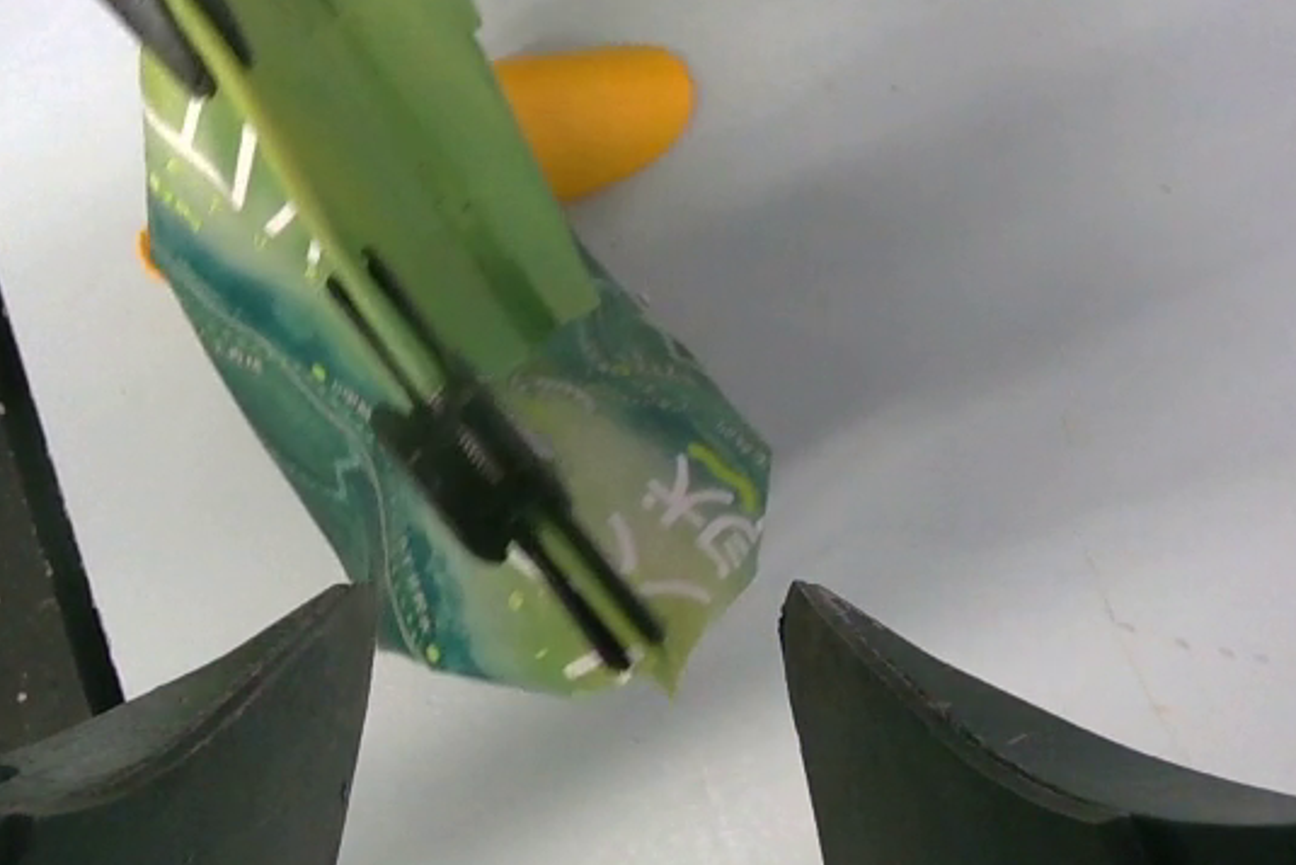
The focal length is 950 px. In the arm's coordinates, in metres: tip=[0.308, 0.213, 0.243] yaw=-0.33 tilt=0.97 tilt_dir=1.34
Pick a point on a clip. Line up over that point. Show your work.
Clip: pixel (500, 505)
Spot straight below the gripper: (596, 581)
Error right in the image ≈ -0.018 m
Error up in the image ≈ 0.014 m
Image right, in the arm's axes = (cos(yaw), sin(yaw)) = (cos(-0.33), sin(-0.33)) = (0.946, -0.324)
Image up, in the arm's axes = (-sin(yaw), cos(yaw)) = (0.324, 0.946)
Move = error right × image right + error up × image up = -0.018 × (0.946, -0.324) + 0.014 × (0.324, 0.946) = (-0.012, 0.019) m
Goal = tip + move = (0.308, 0.213) + (-0.012, 0.019) = (0.296, 0.232) m
Distance to move = √((-0.012)² + 0.019²) = 0.022 m
Lined up before the move (within 0.02 m)? 0.022 ≥ 0.02, so no
